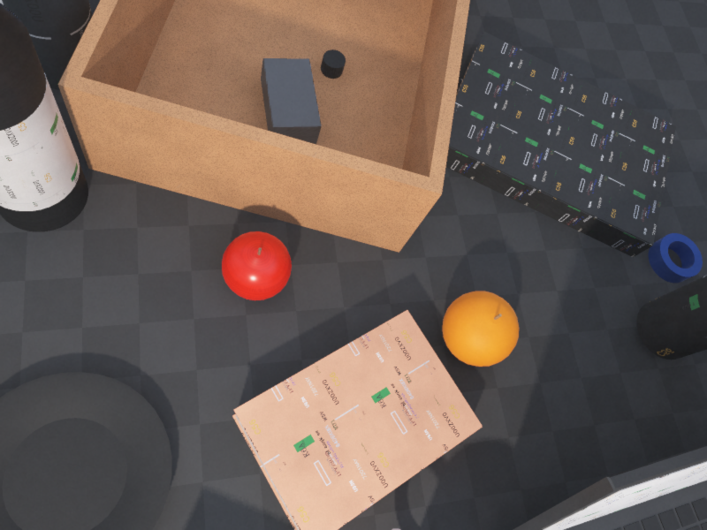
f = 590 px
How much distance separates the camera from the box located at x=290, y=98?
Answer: Around 57.7 centimetres.
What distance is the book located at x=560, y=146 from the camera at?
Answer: Around 63.4 centimetres.
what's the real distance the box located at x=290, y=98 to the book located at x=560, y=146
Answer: Around 29.1 centimetres.
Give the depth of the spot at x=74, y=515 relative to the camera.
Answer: Around 43.7 centimetres.
